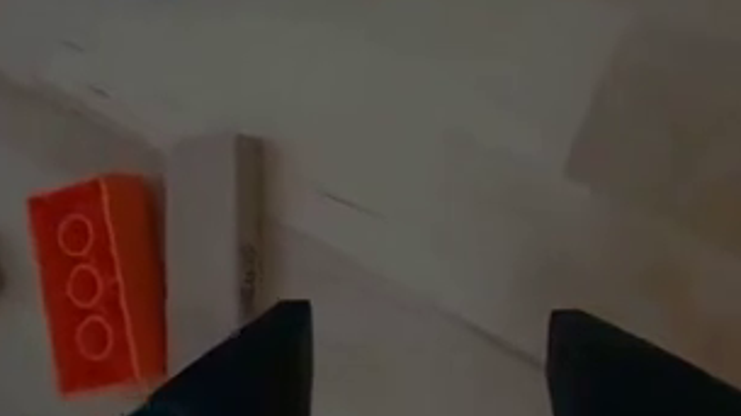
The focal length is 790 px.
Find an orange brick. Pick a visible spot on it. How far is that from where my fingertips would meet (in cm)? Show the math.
Where the fingertips would meet: at (439, 329), depth ≈ 10.9 cm
Orange brick: at (98, 280), depth ≈ 23.8 cm
Ahead = object depth - fingertip depth = 23.8 - 10.9 = 12.9 cm
Right of the fingertips ≈ -9.0 cm
Down from the fingertips ≈ 0.7 cm
Distance = √(ahead² + right² + down²) = √(12.9² + (-9.0)² + 0.7²) = 15.7 cm
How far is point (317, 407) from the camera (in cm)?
23.3
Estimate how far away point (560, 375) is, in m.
0.10
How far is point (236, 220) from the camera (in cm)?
23.1
